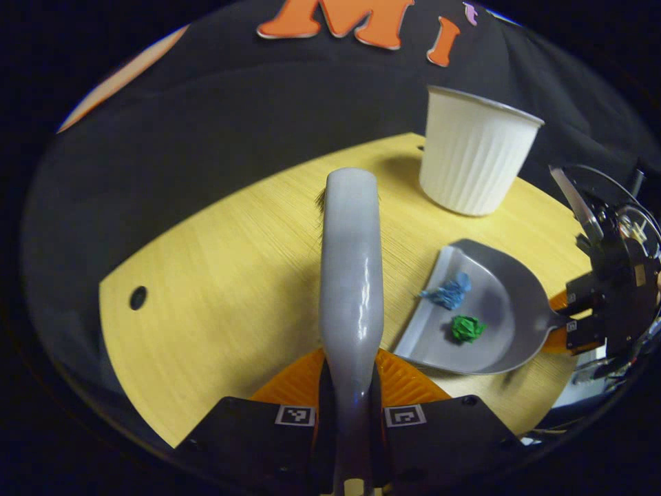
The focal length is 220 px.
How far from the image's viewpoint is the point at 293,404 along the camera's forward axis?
75mm

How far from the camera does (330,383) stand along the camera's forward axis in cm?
9.5

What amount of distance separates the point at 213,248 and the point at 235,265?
58 mm

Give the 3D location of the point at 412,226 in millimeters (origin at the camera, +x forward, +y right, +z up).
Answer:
(286, 114, 33)

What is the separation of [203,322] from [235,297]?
5.7 cm

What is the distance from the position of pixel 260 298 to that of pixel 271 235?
0.102 meters

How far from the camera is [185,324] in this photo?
211 millimetres

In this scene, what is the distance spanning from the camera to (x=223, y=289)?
9.47 inches

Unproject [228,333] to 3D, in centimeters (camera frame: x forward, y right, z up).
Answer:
(20.5, -11.5, -10.5)

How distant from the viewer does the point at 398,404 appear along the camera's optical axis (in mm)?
72

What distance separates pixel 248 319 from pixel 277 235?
130mm

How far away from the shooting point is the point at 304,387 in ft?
0.294

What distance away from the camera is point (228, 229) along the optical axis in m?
0.306

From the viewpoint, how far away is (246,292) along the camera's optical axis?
236 mm

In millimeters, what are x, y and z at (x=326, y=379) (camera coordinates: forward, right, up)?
(96, -4, -79)

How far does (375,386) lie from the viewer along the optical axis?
0.290 ft

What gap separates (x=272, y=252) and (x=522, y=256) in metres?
0.363
